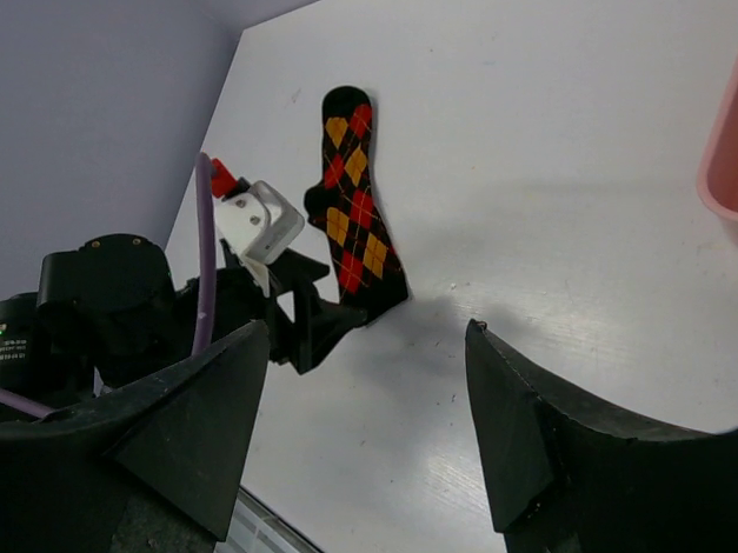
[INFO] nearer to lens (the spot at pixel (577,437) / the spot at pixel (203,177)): the spot at pixel (577,437)
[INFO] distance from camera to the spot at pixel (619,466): 50 mm
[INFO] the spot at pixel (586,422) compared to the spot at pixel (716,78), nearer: the spot at pixel (586,422)
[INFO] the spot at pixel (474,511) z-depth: 366 mm
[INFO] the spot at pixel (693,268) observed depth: 313 mm
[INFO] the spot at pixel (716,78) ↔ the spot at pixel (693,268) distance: 149 mm
